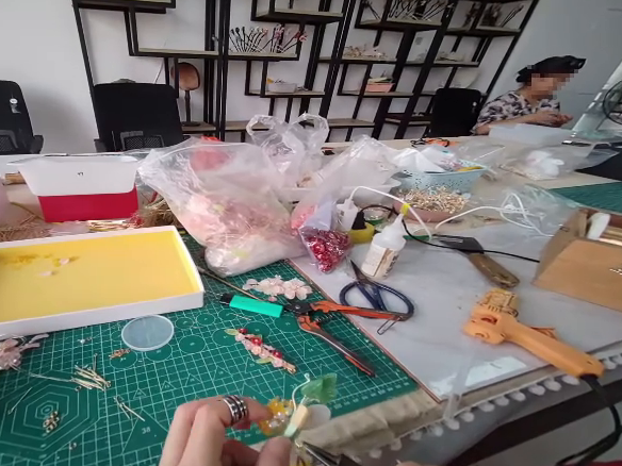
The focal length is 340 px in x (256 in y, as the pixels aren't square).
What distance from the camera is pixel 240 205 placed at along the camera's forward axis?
0.478m

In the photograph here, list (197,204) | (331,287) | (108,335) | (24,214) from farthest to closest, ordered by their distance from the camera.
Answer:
(24,214)
(331,287)
(197,204)
(108,335)

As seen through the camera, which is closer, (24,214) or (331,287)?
(331,287)

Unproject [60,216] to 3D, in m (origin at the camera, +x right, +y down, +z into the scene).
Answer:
(-0.469, -0.041, 0.538)

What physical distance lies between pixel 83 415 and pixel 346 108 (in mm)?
3194

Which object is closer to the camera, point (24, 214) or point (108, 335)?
point (108, 335)

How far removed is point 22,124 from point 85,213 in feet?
5.224

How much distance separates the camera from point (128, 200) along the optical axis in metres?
0.596

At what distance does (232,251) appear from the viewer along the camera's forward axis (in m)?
0.466

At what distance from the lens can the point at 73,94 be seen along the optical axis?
1460 mm

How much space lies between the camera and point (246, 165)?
1.682 feet

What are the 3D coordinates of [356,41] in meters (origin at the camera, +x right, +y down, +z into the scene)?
(0.293, -1.780, 2.479)

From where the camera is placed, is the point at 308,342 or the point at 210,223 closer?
the point at 308,342

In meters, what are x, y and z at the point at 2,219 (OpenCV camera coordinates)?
(-0.599, -0.033, 0.526)

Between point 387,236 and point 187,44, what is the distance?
2.213 meters

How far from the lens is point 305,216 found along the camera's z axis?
0.514 metres

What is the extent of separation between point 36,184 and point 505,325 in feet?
2.228

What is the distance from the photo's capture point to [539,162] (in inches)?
49.51

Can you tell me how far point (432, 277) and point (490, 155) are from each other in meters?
0.720

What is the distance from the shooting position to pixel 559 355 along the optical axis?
17.20 inches

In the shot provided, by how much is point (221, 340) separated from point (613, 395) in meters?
1.449

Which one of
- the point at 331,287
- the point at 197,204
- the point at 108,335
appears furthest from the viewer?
the point at 331,287

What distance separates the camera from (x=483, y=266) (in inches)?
24.23
